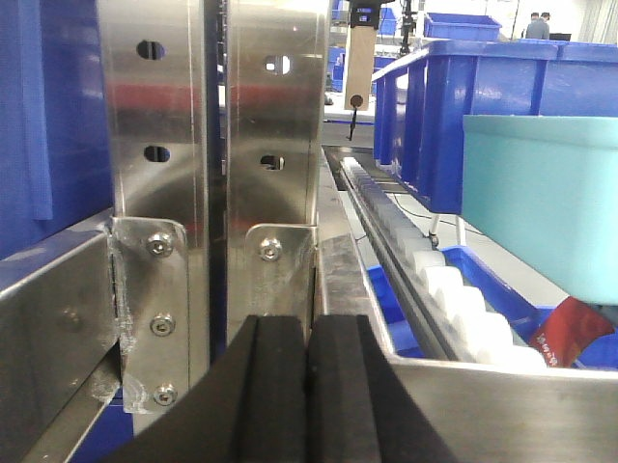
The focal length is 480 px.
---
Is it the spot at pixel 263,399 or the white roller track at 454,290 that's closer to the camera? the spot at pixel 263,399
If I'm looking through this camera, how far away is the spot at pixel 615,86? ~47.0 centimeters
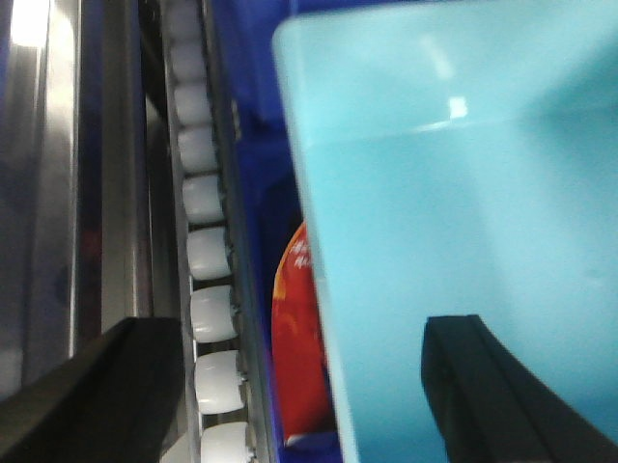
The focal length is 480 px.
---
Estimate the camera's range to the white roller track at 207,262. ~29.3 centimeters
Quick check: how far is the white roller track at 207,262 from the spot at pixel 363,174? ~11.1 centimeters
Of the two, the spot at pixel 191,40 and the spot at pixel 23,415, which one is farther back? the spot at pixel 191,40
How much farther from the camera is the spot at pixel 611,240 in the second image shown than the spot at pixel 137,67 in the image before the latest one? 5.1 centimeters
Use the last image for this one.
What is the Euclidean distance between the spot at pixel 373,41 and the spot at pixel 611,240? ~18.2 centimeters
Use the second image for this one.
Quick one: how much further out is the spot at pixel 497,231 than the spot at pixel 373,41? ~5.1 centimeters
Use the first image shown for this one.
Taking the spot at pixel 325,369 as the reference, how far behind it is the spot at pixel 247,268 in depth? ~17.1 centimeters
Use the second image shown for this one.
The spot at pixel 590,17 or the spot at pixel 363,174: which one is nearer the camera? the spot at pixel 590,17
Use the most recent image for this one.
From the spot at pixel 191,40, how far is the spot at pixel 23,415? ~34.1 centimeters
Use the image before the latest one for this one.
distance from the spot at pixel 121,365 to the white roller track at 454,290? ~20.4 centimeters
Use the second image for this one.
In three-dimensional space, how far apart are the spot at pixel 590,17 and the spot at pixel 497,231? ~12.1 centimeters
